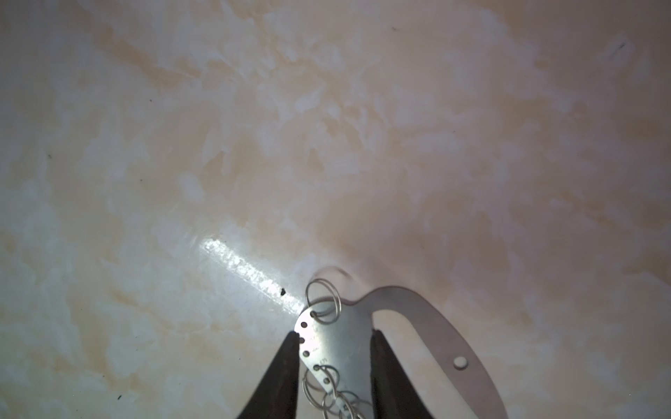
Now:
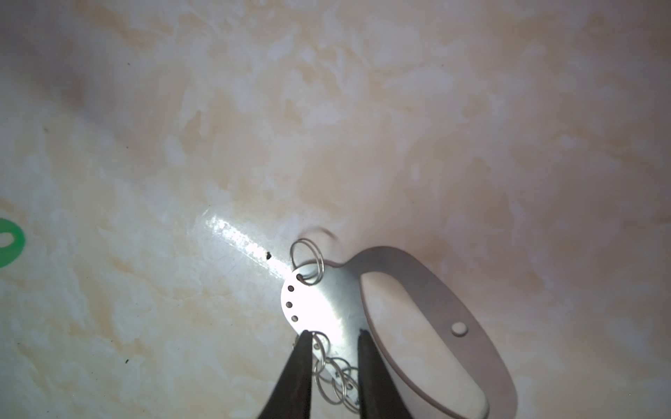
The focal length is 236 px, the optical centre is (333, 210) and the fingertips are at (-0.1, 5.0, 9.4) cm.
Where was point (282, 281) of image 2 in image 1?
[295, 317]
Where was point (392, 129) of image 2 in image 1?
[408, 182]
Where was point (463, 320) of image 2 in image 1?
[464, 355]
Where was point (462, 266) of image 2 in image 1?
[464, 305]
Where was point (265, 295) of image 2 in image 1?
[277, 330]
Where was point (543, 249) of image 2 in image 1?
[534, 292]
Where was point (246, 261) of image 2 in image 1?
[259, 296]
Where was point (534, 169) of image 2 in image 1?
[528, 224]
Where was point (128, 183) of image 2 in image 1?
[138, 216]
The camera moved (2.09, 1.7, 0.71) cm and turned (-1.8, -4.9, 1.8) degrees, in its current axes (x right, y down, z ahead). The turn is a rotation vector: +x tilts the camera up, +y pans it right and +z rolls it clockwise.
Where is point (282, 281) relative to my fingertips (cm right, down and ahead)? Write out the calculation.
Same point in image 1: (295, 317)
Lens distortion: small
Without the rotation = (295, 317) rotated by (1.8, 4.9, -1.8) degrees = (319, 308)
Disparity in x = 319 − 282 = 37 px
Pixels from centre = 319 − 333 = -14 px
Depth = (focal length × move right − pixels from centre × move ahead) / disparity = (236 × 2.09 − (-14) × 0.71) / 37 = (493.24 − (-9.94)) / 37 = 503.18 / 37 = 13.6 cm
Right of the camera ≈ -3.0 cm
Down from the camera ≈ 3.9 cm
Offset = (right, down, depth) − fingertips = (-3.0, 3.9, 13.6) − (-0.1, 5.0, 9.4) = (-2.9, -1.1, 4.2) cm
Between the fingers? no
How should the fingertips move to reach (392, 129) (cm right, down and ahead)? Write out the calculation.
Same point in image 1: (408, 182)
Lens distortion: small, but non-square pixels can throw off triangulation
Depth by eye ≈ 11.1 cm
Right of the camera ≈ 2.8 cm
Down from the camera ≈ -3.6 cm
Offset = (right, down, depth) − fingertips = (2.8, -3.6, 11.1) − (-0.1, 5.0, 9.4) = (2.9, -8.6, 1.7) cm
Between the fingers? no
